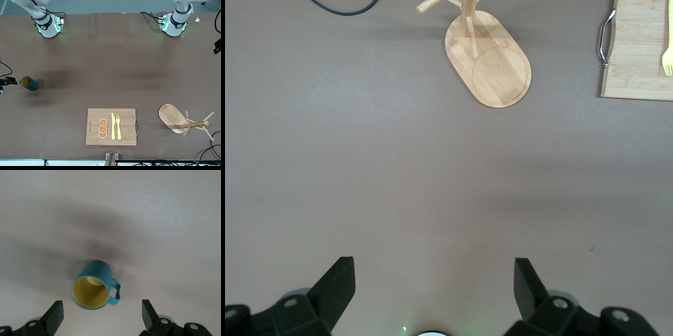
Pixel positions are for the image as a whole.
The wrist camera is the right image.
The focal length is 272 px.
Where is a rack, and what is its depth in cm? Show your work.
Position in the image: (497, 66)
Opposite edges: (456, 17), (518, 100)
Size in the image = √((518 − 456)² + (100 − 17)²) = 104 px
Actual size ≈ 22.0 cm
Distance = focal length × actual size / size in the image = 272 × 22.0 / 104 = 57.5 cm
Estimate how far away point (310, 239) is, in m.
0.670
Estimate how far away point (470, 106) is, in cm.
60.9
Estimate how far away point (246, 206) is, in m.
0.657
